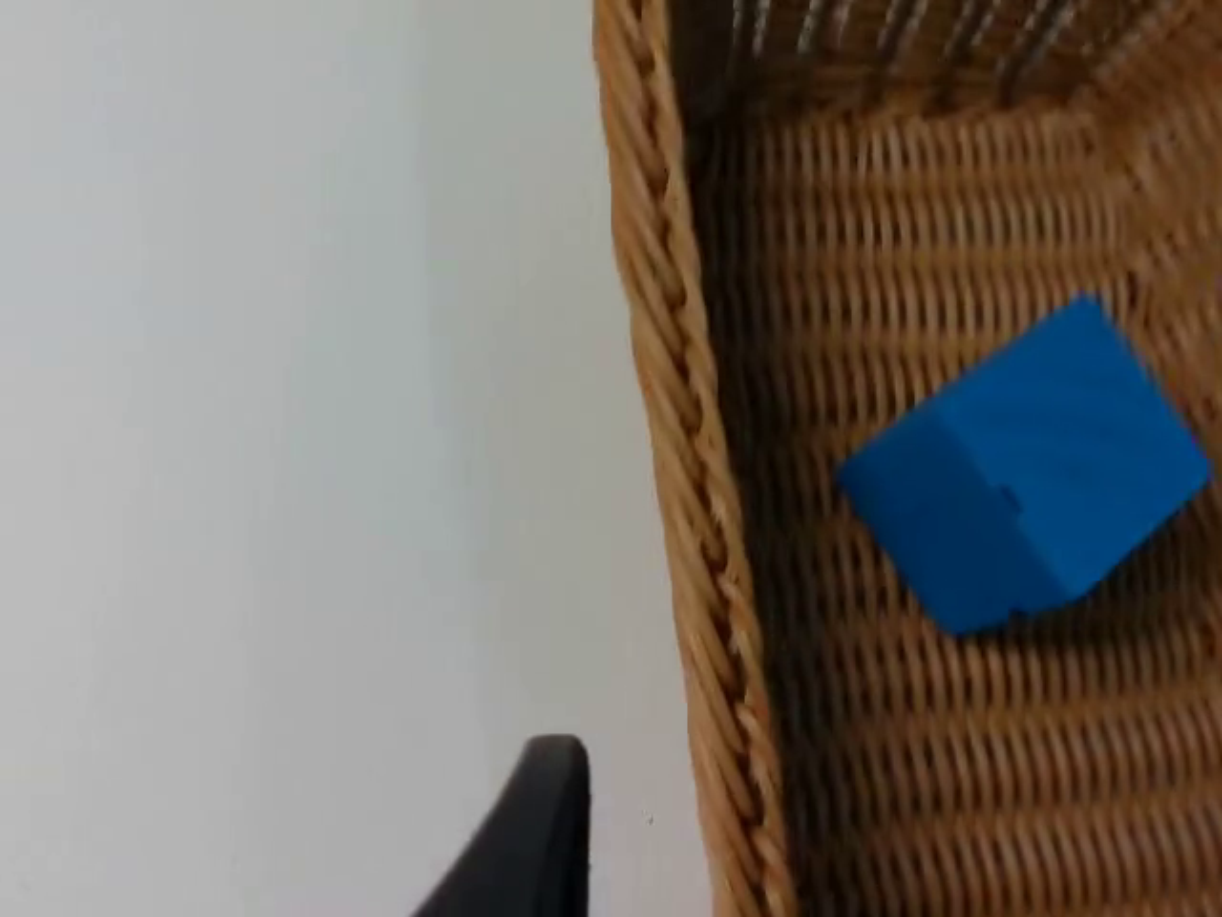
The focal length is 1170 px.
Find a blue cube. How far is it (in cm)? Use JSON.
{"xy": [1016, 486], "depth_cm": 25.5}
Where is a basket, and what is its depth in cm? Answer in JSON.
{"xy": [863, 186], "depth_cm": 33.3}
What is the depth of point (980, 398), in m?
0.258
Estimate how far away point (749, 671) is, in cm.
22.8
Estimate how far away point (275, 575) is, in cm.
27.5
